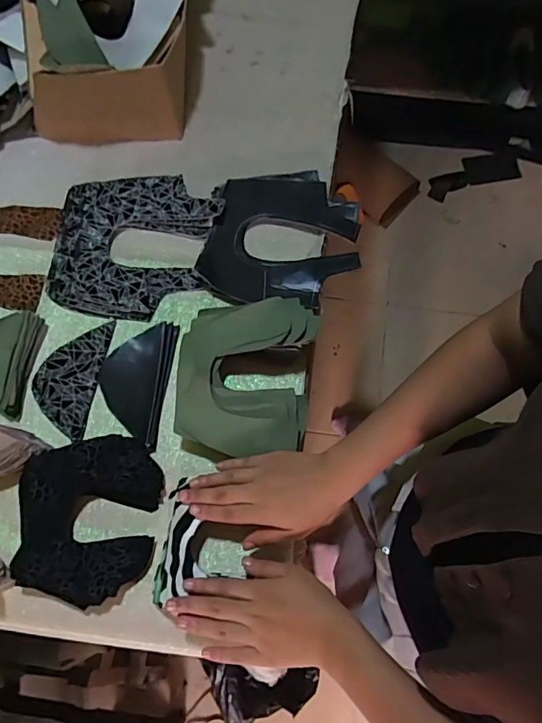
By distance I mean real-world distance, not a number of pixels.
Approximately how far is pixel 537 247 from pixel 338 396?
0.729 meters

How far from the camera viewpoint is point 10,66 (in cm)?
66.8

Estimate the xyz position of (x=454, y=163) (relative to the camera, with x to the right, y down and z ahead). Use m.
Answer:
(0.559, -0.598, 1.529)

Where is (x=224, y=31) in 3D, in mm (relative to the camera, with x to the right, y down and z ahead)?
(-69, -491, 774)

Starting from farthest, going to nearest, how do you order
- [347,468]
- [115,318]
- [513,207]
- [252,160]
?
[513,207] → [252,160] → [115,318] → [347,468]

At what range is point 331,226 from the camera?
2.081ft

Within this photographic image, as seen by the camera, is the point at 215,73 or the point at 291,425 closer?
the point at 291,425

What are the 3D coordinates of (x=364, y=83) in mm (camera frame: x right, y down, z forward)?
(249, -736, 1357)

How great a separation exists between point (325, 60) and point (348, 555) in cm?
91.1

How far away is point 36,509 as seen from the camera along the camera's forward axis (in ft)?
1.662

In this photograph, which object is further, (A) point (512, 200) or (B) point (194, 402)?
(A) point (512, 200)

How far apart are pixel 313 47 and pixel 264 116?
0.127m

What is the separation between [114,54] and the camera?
0.643 metres

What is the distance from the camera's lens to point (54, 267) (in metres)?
0.622

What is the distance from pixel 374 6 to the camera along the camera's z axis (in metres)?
1.125

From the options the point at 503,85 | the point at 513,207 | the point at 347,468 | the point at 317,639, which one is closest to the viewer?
the point at 317,639

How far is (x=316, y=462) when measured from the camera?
0.475 m

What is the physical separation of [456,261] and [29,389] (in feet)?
3.940

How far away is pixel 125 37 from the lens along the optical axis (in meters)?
0.673

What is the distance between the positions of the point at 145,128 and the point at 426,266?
3.104 feet

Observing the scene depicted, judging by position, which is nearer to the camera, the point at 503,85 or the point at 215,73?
the point at 215,73

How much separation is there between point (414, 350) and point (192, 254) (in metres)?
0.872

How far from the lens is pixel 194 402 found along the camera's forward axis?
528 millimetres
